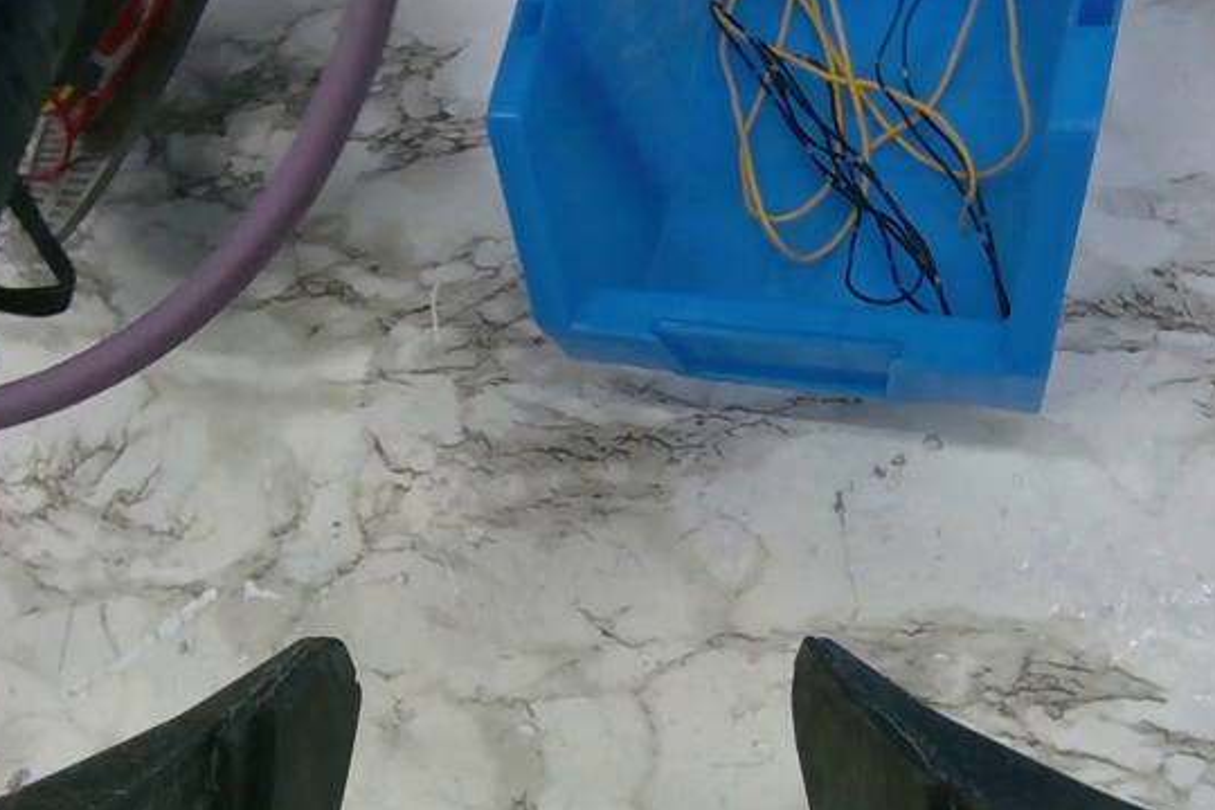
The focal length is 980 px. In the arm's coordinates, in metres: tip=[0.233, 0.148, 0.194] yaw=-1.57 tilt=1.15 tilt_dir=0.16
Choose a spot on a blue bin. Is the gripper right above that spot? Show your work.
Blue bin: at (622, 262)
Where the gripper would land: (777, 728)
Error right in the image ≈ -0.039 m
Error up in the image ≈ 0.155 m
Image right, in the arm's axes = (cos(yaw), sin(yaw)) = (cos(-1.57), sin(-1.57)) = (0.001, -1.000)
Image up, in the arm's axes = (-sin(yaw), cos(yaw)) = (1.000, 0.001)
Move = error right · image right + error up · image up = -0.039 · (0.001, -1.000) + 0.155 · (1.000, 0.001) = (0.155, 0.039) m
New position = tip + move = (0.233, 0.148) + (0.155, 0.039) = (0.388, 0.187) m
Distance to move = √(0.155² + 0.039²) = 0.160 m
Lined up (within 0.02 m)? 0.160 ≥ 0.02, so no
